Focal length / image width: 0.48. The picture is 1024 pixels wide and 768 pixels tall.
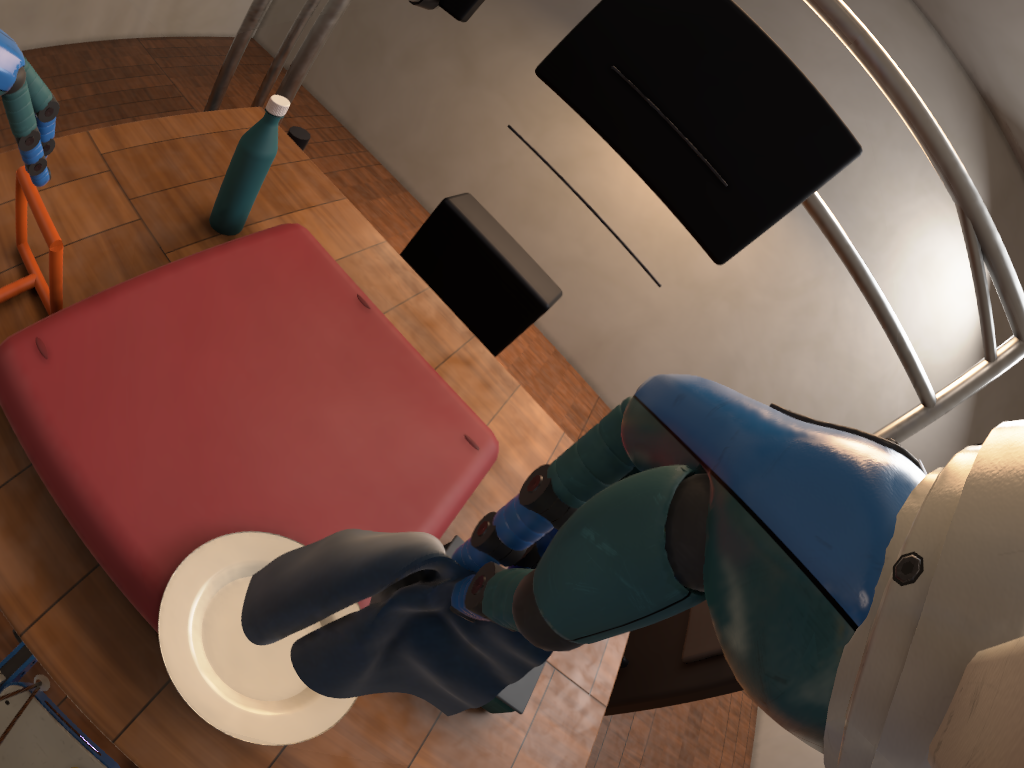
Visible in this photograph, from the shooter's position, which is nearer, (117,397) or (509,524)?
(509,524)

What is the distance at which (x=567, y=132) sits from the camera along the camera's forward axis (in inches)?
82.55

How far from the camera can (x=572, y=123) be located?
206.7cm

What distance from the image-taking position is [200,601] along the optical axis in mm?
304

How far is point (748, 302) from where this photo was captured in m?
2.134

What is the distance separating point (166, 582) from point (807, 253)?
7.907 feet

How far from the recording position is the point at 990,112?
3.938 ft

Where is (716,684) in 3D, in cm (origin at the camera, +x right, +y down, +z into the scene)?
(56.3, 82.7, 109.8)

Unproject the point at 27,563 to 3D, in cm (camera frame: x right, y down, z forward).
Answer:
(-42.8, 15.9, 26.1)

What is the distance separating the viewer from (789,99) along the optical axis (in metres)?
0.878

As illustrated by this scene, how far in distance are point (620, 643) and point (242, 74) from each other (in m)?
3.112

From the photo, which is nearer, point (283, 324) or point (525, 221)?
point (283, 324)

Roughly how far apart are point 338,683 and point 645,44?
1274mm

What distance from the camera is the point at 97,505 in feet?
0.953

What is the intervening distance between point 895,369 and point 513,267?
1.980m

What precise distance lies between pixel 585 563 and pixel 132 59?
298.8 centimetres

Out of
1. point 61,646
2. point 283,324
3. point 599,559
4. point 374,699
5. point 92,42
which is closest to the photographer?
point 599,559

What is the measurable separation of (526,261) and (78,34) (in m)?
2.632

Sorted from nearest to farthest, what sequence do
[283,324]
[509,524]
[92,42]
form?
[509,524] → [283,324] → [92,42]

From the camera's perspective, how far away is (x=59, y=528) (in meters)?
0.300

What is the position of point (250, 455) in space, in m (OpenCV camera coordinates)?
(-0.245, 0.067, 0.413)

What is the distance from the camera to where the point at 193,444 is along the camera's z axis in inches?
14.88

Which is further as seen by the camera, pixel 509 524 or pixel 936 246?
pixel 936 246
